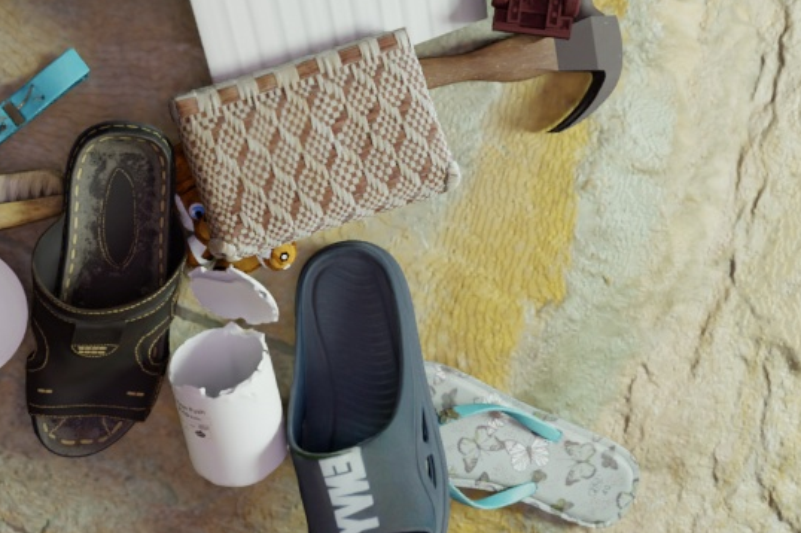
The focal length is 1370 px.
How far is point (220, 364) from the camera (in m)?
0.946
